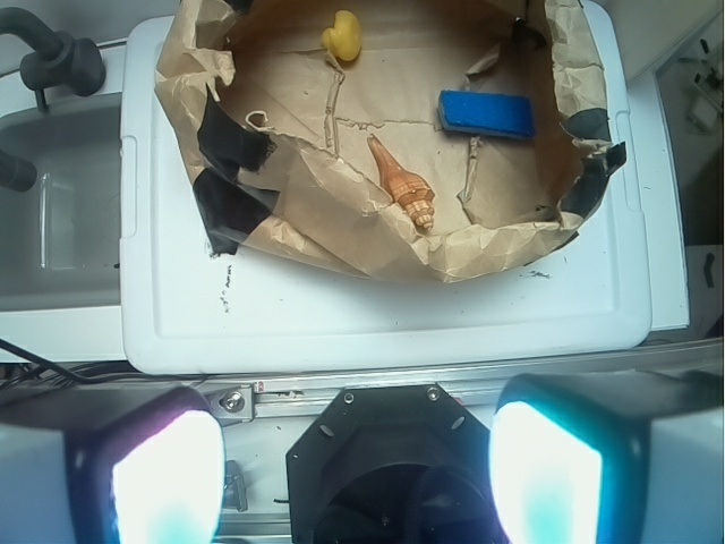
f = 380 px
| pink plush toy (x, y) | no pink plush toy in this image |
| point (135, 217) depth value (mm) | 321 |
| yellow rubber duck position in the image | (342, 34) |
| point (582, 245) range from camera (mm) | 303 |
| the blue sponge depth value (mm) | 276 |
